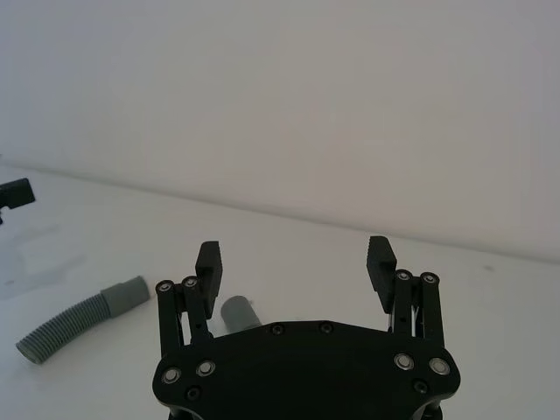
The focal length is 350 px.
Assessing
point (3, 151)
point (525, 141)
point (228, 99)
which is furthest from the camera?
point (3, 151)

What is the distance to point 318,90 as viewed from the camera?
35.8 cm

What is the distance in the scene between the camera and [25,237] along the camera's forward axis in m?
0.38

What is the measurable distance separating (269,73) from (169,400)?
33.6 centimetres

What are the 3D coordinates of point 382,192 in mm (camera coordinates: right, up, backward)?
(115, 20, -392)

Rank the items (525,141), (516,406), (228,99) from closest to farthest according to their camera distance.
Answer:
(516,406) < (525,141) < (228,99)

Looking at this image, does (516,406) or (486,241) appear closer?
(516,406)

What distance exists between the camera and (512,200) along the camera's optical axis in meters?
0.35

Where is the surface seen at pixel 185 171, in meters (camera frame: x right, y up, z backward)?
(-0.129, 0.052, -0.462)

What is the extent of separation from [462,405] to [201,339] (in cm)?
22.2

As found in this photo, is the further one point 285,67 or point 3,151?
point 3,151

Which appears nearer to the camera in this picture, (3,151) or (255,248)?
(255,248)

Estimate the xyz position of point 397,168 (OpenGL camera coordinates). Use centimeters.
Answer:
(12.6, 4.5, -37.2)

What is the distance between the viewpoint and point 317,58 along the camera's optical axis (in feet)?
1.12

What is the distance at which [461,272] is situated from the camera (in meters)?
0.36

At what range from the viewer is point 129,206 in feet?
1.44

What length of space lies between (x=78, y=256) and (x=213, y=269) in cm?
27.2

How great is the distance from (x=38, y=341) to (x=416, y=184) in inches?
14.67

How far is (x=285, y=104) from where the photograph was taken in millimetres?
378

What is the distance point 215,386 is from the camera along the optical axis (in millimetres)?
97

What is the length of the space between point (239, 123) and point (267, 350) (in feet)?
1.11

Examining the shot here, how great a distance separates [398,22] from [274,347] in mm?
304

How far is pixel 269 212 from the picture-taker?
44.7 centimetres
